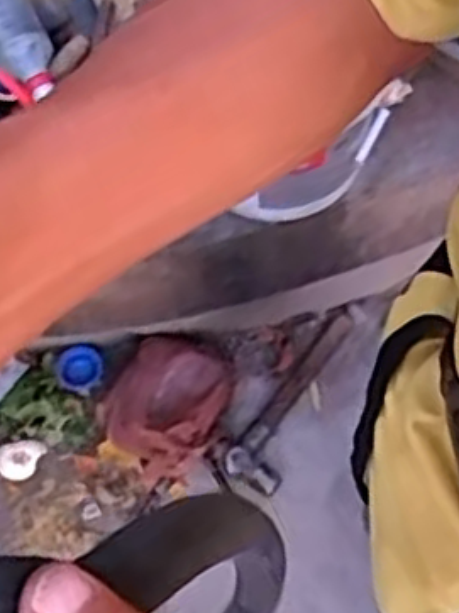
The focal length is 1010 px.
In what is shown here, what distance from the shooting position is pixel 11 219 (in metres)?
0.300

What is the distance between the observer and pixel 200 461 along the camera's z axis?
143.2 centimetres

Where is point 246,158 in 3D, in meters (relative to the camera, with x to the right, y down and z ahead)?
(0.006, -0.055, 0.368)

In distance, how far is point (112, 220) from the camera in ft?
1.086

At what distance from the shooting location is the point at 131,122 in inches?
12.98

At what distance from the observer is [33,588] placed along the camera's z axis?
0.933 ft

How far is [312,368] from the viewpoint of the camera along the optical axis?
1522mm

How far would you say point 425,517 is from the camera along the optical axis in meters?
0.506

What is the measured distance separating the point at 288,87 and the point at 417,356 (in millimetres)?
209

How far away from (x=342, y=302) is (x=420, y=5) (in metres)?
1.163

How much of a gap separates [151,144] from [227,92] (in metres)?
0.039

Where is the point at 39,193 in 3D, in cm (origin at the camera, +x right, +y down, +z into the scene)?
(-5.7, -3.4, 30.6)

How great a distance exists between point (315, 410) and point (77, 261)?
1.166m

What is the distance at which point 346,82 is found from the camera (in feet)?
1.260

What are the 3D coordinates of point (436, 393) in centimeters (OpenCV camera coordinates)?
(10.4, 4.3, 50.9)

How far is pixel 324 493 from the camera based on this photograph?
1445 millimetres

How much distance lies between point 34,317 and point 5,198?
40 millimetres
